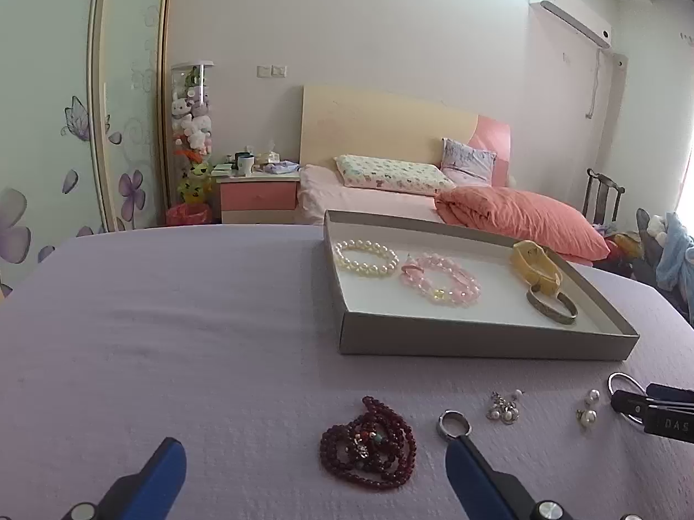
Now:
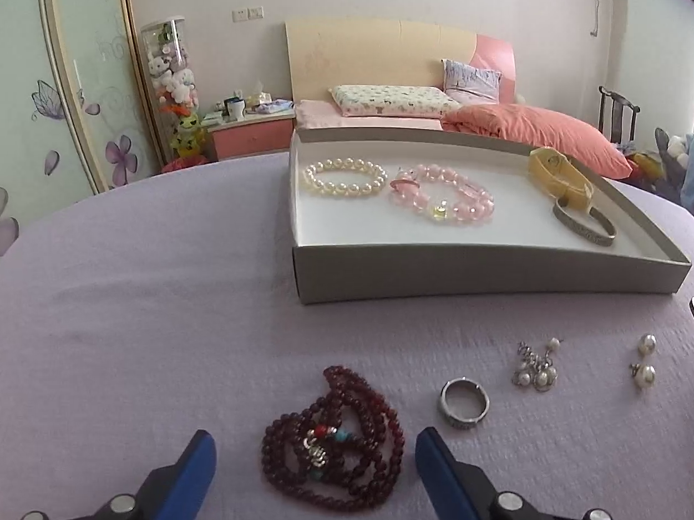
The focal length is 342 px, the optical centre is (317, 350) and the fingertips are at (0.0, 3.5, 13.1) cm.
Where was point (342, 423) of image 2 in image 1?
[376, 433]
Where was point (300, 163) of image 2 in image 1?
[332, 241]
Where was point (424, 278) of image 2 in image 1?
[428, 343]
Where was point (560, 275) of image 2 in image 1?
[525, 345]
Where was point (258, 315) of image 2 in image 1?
[307, 358]
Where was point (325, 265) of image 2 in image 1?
[364, 328]
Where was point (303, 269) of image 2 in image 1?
[348, 328]
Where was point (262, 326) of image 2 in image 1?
[311, 366]
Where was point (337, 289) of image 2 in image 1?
[368, 345]
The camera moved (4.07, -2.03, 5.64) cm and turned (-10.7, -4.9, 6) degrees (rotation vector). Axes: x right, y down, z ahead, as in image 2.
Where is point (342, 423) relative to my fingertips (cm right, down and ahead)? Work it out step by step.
In image 1: (376, 433)
Lens distortion: small
With the camera's turn undone = (376, 433) rotated by (10.7, 4.9, -6) degrees = (410, 361)
Disparity in x = 410 - 342 = 68 px
Pixels from centre = 410 - 317 = 93 px
Depth = (focal length * move right - pixels from centre * move ahead) / disparity = (342 * 4.07 - 93 * 5.64) / 68 = (1391.94 - 524.52) / 68 = 867.42 / 68 = 12.8 cm
Right of the camera = (x - centre x) * depth / focal length = (342 - 317) * 12.8 / 342 = 0.9 cm
Down from the camera = (y - centre y) * depth / focal length = (423 - 350) * 12.8 / 342 = 2.7 cm
Offset = (right, down, depth) - fingertips = (0.9, 2.7, 12.8) - (0.0, 3.5, 13.1) = (0.9, -0.8, -0.3) cm
Between the fingers? yes
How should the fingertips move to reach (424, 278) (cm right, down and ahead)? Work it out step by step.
In image 1: (428, 343)
Lens distortion: small
With the camera's turn undone = (428, 343) rotated by (10.7, 4.9, -6) degrees = (460, 263)
Disparity in x = 460 - 424 = 36 px
Pixels from centre = 460 - 317 = 143 px
Depth = (focal length * move right - pixels from centre * move ahead) / disparity = (342 * 4.07 - 143 * 5.64) / 36 = (1391.94 - 806.52) / 36 = 585.42 / 36 = 16.3 cm
Right of the camera: about 5.4 cm
Down from the camera: about -3.6 cm
Offset = (right, down, depth) - fingertips = (5.4, -3.6, 16.3) - (0.0, 3.5, 13.1) = (5.4, -7.1, 3.2) cm
Between the fingers? no
